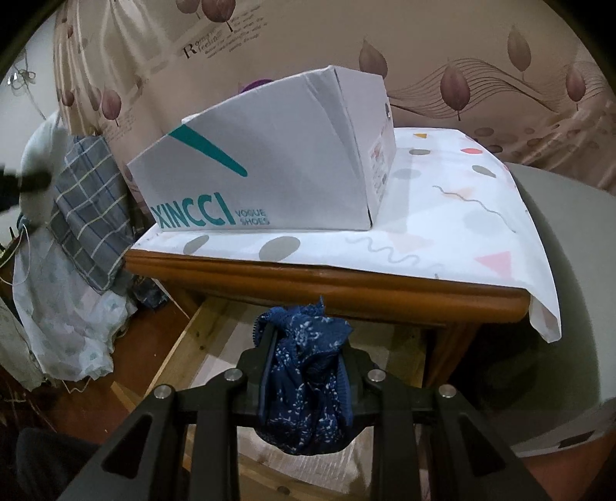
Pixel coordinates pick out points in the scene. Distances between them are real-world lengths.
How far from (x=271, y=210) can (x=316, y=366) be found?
13.1cm

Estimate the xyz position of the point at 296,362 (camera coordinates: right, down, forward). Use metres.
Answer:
(-0.003, 0.039, 0.090)

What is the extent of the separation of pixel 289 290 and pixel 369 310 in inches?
2.16

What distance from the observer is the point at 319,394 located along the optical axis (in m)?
0.086

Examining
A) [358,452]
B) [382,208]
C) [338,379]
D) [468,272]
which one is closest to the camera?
[338,379]

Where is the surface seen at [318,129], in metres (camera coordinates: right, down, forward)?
(0.009, -0.082, 0.125)

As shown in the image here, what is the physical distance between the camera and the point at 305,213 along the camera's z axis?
6.84 inches

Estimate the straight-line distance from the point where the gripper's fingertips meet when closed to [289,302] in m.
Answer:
0.040

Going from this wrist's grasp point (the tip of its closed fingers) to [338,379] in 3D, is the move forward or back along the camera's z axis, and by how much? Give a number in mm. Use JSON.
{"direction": "back", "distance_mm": 47}

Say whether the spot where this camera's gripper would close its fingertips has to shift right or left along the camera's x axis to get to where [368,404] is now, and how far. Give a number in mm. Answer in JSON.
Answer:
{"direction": "right", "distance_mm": 20}

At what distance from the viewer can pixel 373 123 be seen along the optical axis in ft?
0.552

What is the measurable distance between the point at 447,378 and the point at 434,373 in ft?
0.086

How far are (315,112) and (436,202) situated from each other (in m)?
0.120

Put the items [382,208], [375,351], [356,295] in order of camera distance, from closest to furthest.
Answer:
[356,295]
[382,208]
[375,351]

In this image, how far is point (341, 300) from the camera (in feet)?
0.475

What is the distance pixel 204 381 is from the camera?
1.149 ft

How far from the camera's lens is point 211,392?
0.216 ft

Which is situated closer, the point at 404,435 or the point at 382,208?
the point at 404,435

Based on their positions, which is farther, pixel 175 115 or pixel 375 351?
pixel 175 115

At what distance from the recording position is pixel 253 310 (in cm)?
44.5

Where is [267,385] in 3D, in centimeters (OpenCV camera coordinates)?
(-1.3, 4.3, 7.8)

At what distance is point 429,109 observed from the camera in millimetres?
329

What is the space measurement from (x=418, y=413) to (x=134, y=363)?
42.83 inches

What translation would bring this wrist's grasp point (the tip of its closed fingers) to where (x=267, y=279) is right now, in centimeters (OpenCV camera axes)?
(-2.7, -2.7, 4.0)

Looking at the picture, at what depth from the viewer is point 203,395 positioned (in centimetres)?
6.4

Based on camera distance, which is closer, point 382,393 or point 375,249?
point 382,393

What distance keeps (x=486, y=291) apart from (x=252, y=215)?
0.603 ft
